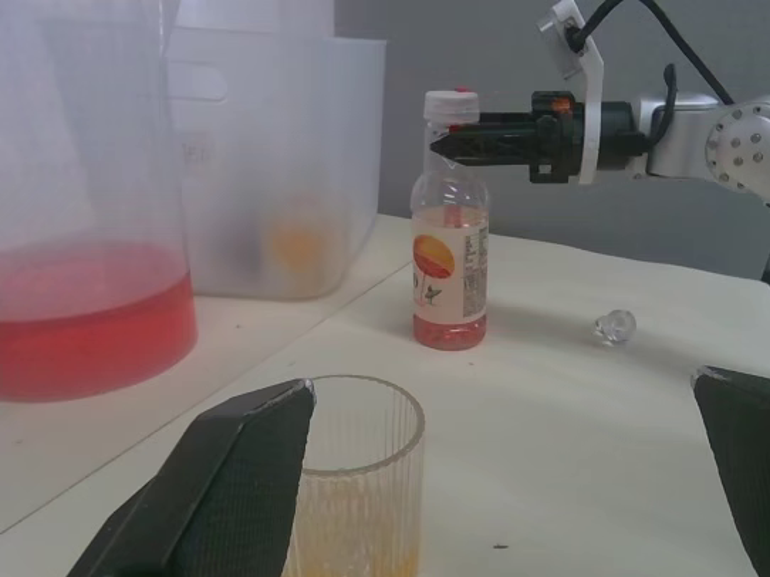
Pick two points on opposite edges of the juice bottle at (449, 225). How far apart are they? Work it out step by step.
Real span ≈ 19.6 cm
Endpoints: (449, 91), (449, 350)
Span in pixels = 350 − 91 = 259 px
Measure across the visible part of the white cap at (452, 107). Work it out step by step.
Real span ≈ 3.9 cm
Endpoints: (425, 107), (478, 107)
Span in pixels = 478 − 425 = 53 px
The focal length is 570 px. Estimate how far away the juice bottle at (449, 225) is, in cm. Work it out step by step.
Distance = focal length × real span / span in pixels = 570 × 19.6 / 259 = 43.1 cm
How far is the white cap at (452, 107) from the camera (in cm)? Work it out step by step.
Distance = focal length × real span / span in pixels = 570 × 3.9 / 53 = 41.9 cm
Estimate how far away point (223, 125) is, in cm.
44.5
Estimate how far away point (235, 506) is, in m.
0.068
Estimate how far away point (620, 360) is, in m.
0.470
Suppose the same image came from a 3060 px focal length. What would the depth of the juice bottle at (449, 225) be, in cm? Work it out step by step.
Distance = focal length × real span / span in pixels = 3060 × 19.6 / 259 = 231.6 cm
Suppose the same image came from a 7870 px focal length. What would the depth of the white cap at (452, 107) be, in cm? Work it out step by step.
Distance = focal length × real span / span in pixels = 7870 × 3.9 / 53 = 579.1 cm
